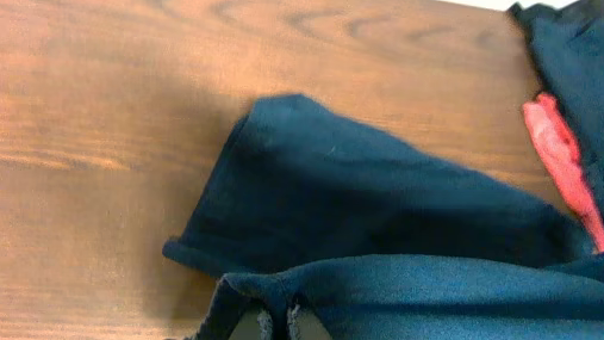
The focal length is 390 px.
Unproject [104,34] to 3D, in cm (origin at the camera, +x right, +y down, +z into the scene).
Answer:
(-25.0, -17.2, 47.5)

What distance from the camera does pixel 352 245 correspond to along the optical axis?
1.480ft

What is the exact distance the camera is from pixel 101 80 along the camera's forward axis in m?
0.448

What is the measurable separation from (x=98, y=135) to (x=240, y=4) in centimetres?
28.1

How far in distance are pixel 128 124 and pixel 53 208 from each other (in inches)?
4.75

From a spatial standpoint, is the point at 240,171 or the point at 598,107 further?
the point at 598,107

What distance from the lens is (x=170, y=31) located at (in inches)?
19.90

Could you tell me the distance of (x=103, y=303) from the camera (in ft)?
1.164

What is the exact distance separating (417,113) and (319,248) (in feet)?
0.845

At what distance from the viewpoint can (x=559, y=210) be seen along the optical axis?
560 millimetres

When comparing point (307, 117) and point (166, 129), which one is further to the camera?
point (307, 117)

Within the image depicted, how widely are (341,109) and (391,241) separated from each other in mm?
187

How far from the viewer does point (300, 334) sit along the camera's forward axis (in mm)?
73

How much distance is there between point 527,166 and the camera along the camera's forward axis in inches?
23.07

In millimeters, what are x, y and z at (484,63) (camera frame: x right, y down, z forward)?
(298, -174, 654)

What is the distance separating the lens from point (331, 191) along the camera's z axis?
471mm

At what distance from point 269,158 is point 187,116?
111 mm

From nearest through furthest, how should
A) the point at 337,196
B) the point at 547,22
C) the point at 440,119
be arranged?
the point at 337,196, the point at 440,119, the point at 547,22

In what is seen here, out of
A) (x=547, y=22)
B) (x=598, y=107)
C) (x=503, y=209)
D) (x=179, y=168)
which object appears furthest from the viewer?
(x=547, y=22)

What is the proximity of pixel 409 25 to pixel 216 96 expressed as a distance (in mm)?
351

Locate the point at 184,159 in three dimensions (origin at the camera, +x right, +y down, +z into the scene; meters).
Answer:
(-0.136, -0.012, 0.438)

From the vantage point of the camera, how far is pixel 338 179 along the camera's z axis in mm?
477

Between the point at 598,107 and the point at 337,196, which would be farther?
the point at 598,107
